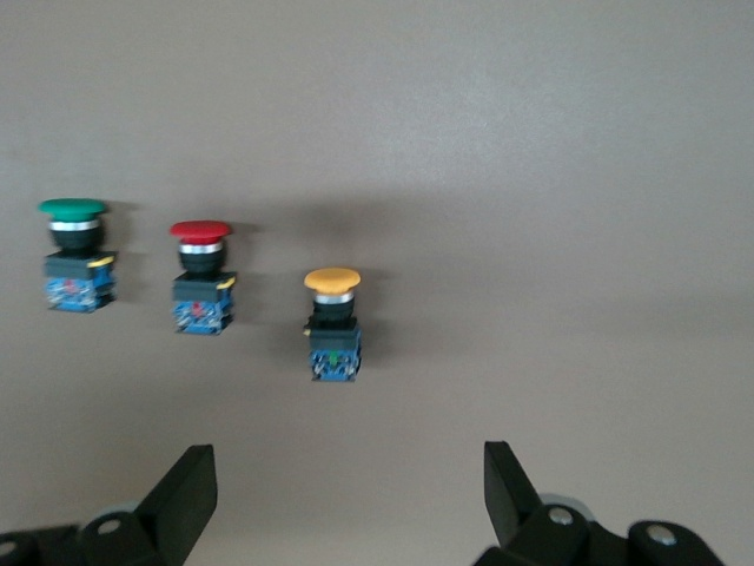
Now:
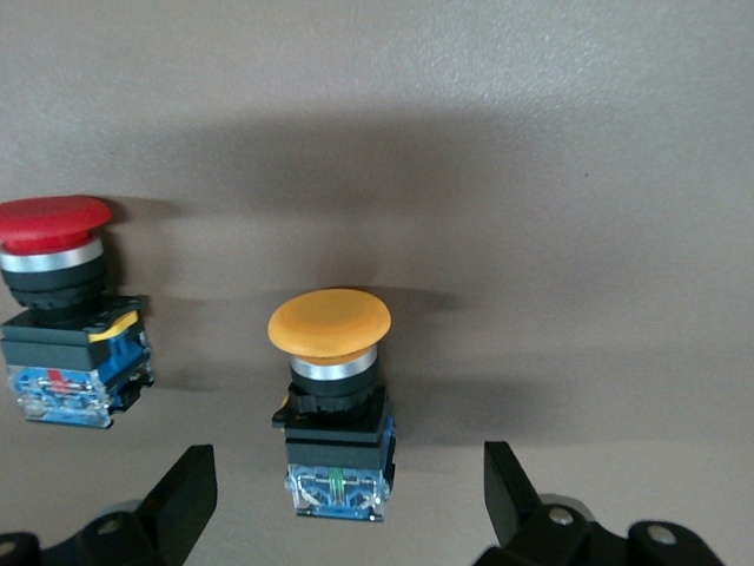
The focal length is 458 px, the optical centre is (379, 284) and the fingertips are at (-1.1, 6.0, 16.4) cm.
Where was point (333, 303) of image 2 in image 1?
[335, 271]
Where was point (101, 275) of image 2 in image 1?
[220, 258]
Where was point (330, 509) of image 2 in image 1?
[329, 376]
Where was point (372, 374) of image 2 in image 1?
[351, 304]
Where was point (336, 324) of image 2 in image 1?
[336, 278]
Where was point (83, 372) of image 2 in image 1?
[211, 303]
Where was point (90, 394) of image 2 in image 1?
[212, 316]
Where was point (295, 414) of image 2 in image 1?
[315, 322]
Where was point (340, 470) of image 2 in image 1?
[335, 352]
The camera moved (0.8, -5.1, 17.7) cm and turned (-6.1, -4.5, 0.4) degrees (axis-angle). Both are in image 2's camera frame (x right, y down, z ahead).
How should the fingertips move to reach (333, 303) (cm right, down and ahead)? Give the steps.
Same point in image 1: (335, 271)
Lens distortion: small
With the camera's turn undone = (335, 271) rotated by (6.1, 4.5, -0.4) degrees = (371, 222)
Shift in y = 222 - 303 = -81 px
Pixels from centre = 222 - 284 = -62 px
Depth = (focal length * move down - pixels from centre * move ahead) / shift = (458 * (-5.1) - (-62) * 17.7) / (-81) = (-2335.8 - (-1097.4)) / (-81) = -1238.4 / (-81) = 15.3 cm
Right of the camera = (x - centre x) * depth / focal length = (333 - 379) * 15.3 / 458 = -1.5 cm
Down from the camera = (y - centre y) * depth / focal length = (303 - 284) * 15.3 / 458 = 0.6 cm
From the fingertips = (right, down, depth) - fingertips = (-1.5, 0.6, 15.3) - (-1.1, 6.0, 16.4) = (-0.4, -5.4, -1.1) cm
Between the fingers? no
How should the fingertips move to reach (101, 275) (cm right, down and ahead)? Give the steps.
Same point in image 1: (220, 258)
Lens distortion: small
With the camera's turn undone = (220, 258) rotated by (6.1, 4.5, -0.4) degrees = (257, 211)
Shift in x = 257 - 101 = 156 px
Pixels from centre = 257 - 379 = -122 px
Depth = (focal length * move right - pixels from centre * move ahead) / shift = (458 * 0.8 - (-122) * 17.7) / 156 = (366.4 - (-2159.4)) / 156 = 2525.8 / 156 = 16.2 cm
Right of the camera = (x - centre x) * depth / focal length = (101 - 379) * 16.2 / 458 = -9.8 cm
Down from the camera = (y - centre y) * depth / focal length = (275 - 284) * 16.2 / 458 = -0.3 cm
From the fingertips = (right, down, depth) - fingertips = (-9.8, -0.3, 16.2) - (-1.1, 6.0, 16.4) = (-8.7, -6.3, -0.2) cm
Between the fingers? no
